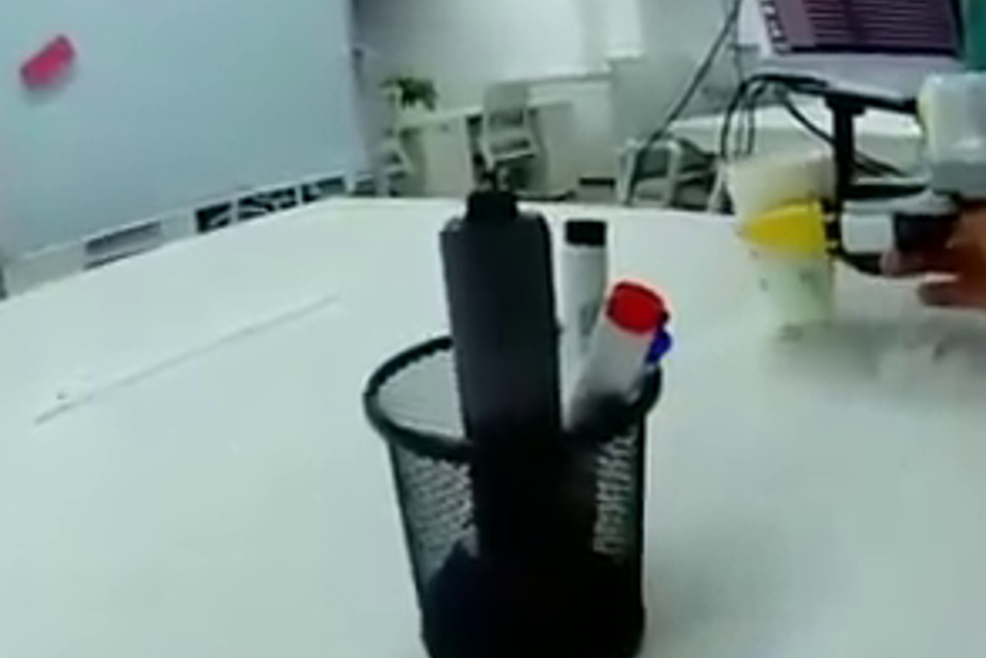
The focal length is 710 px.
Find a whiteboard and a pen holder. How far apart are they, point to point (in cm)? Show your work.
Whiteboard: pixel (202, 88), depth ≈ 132.2 cm
Pen holder: pixel (521, 525), depth ≈ 18.2 cm
Difference in the image plane ≈ 79.5 cm
Depth difference = 132.2 - 18.2 = 114.0 cm
Straight-line distance = sqrt(difference in the image plane^2 + depth difference^2) = sqrt(79.5^2 + 114.0^2) = 139.0 cm
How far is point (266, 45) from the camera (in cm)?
138.8
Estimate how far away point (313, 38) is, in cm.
145.9
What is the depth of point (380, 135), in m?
4.076
